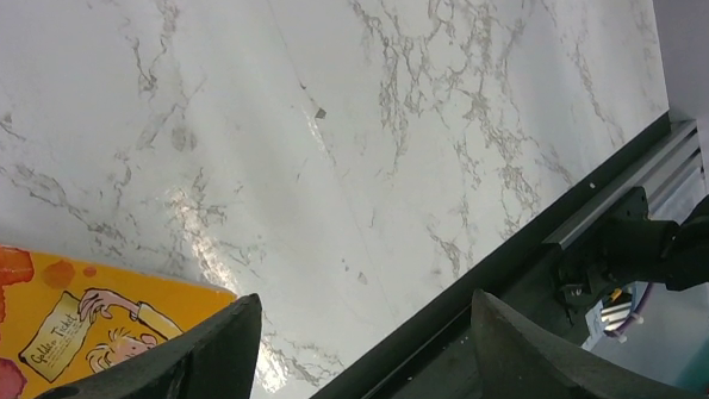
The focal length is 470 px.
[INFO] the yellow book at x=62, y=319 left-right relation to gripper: left
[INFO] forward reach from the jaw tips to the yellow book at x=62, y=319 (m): 0.017
